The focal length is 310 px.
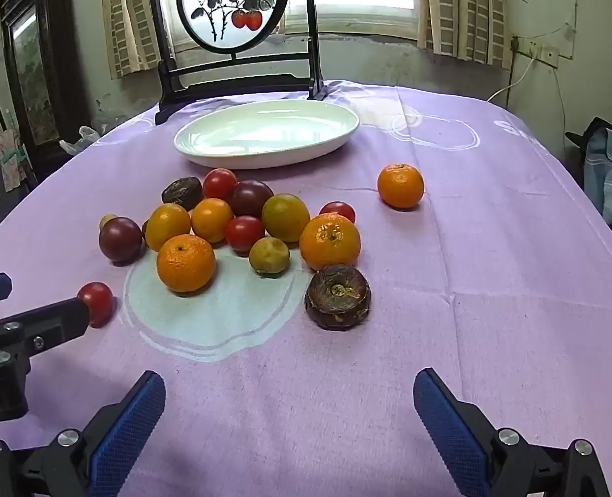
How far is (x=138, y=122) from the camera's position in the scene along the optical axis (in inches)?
23.44

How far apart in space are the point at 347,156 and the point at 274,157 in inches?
4.15

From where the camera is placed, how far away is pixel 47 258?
26.2 centimetres

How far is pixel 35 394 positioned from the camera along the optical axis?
14.2 cm

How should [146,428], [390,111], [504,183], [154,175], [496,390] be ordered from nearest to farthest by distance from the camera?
[146,428] < [496,390] < [504,183] < [154,175] < [390,111]

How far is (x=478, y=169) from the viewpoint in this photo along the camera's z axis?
13.48 inches

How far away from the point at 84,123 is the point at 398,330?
185.4 centimetres

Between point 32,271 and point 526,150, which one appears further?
point 526,150

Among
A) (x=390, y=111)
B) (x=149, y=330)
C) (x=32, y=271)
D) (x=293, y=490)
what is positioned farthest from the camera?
(x=390, y=111)

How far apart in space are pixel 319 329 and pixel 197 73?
1.379 m

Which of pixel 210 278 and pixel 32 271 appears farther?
pixel 32 271

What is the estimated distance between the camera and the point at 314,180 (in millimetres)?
331

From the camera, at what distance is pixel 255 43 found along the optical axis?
505 mm

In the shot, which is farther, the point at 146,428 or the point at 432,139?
the point at 432,139

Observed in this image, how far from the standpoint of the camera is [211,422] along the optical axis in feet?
0.462

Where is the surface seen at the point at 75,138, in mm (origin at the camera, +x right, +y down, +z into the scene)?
(-1199, -635, 1229)

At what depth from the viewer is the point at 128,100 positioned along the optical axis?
128.2cm

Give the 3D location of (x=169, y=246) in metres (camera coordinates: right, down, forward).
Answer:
(-0.098, -0.003, 0.207)

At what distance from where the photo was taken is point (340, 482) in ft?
0.379

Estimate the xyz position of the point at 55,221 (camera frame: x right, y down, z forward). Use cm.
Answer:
(-34.1, -5.0, 32.1)

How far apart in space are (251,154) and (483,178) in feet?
0.889

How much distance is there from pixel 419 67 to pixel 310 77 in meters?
0.701

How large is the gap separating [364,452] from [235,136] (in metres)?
0.435
